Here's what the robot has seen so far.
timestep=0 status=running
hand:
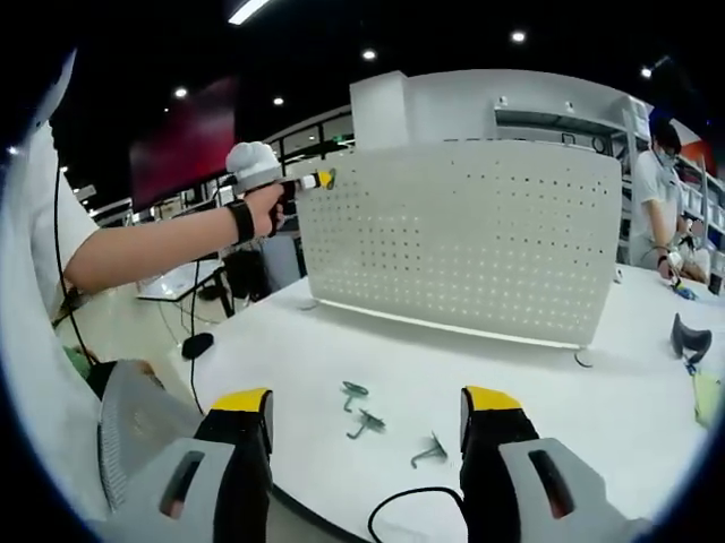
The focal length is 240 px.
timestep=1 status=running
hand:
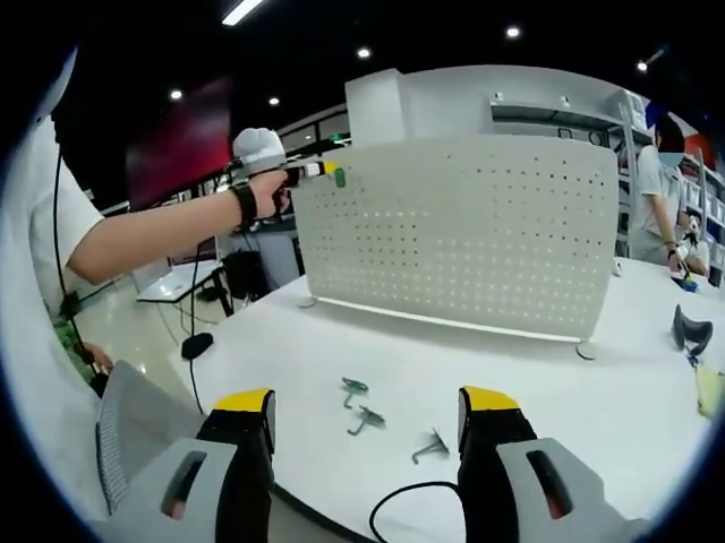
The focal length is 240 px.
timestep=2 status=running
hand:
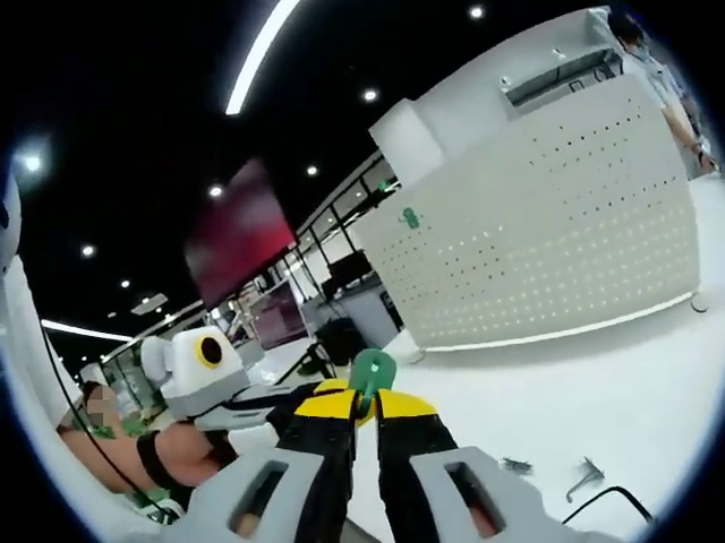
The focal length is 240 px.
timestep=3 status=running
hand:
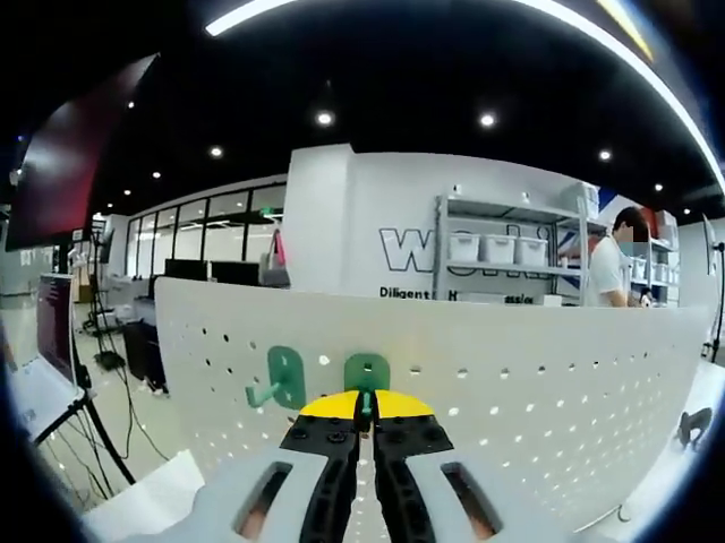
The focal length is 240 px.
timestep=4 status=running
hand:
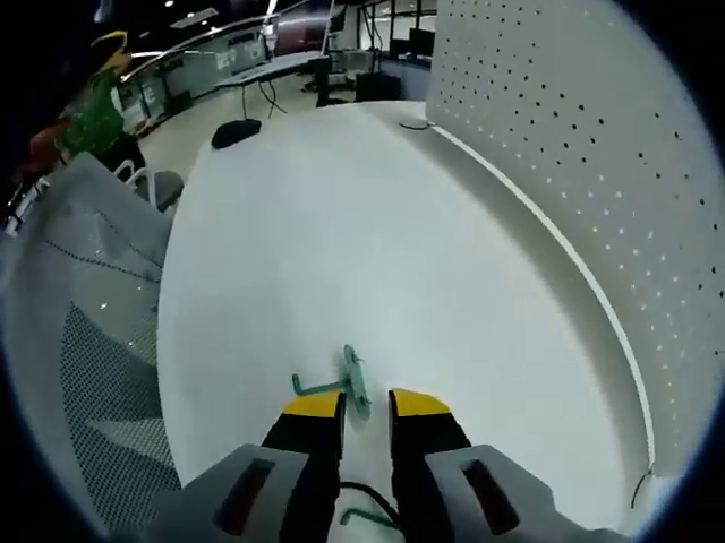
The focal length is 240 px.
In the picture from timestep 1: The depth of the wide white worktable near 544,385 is 27.5cm.
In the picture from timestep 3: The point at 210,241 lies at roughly 348.8cm from the camera.
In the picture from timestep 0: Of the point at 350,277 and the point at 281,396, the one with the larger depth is the point at 350,277.
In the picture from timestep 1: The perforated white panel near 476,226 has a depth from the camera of 38.2cm.
